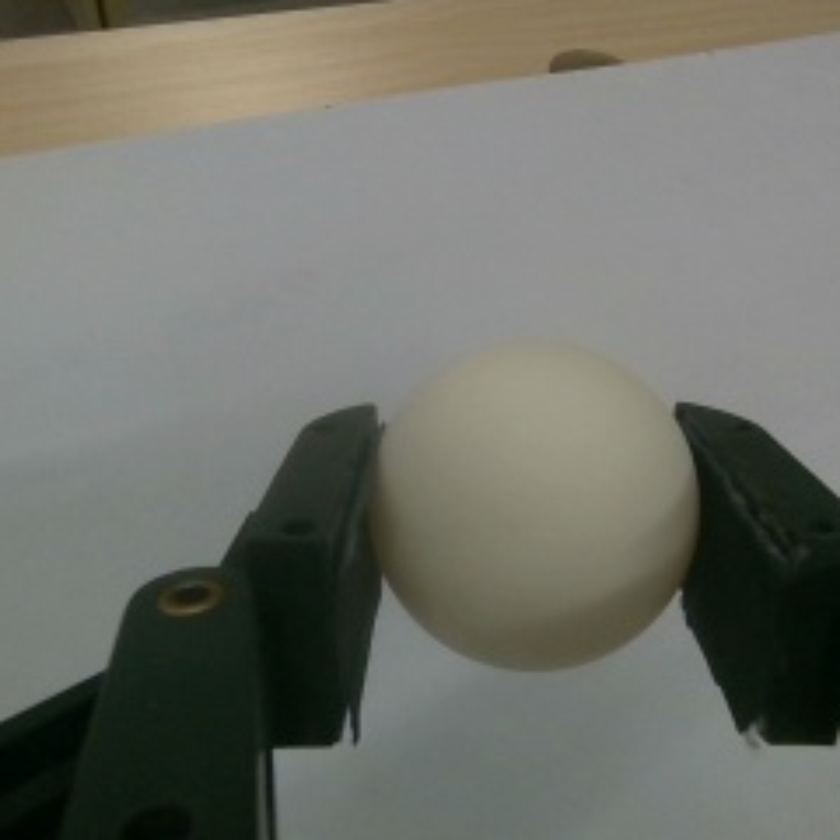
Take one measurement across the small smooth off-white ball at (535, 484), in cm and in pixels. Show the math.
Physical span ≈ 3.3 cm
Edges: (535, 344), (535, 670)
Span in pixels = 670 - 344 = 326 px
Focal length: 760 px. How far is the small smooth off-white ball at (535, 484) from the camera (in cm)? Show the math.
Distance = focal length · physical span / span in pixels = 760 · 3.3 / 326 = 7.7 cm
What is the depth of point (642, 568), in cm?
7.2
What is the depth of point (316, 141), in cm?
28.2
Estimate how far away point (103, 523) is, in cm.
19.1
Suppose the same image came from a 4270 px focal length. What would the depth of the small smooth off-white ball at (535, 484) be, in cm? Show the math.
Distance = focal length · physical span / span in pixels = 4270 · 3.3 / 326 = 43.2 cm
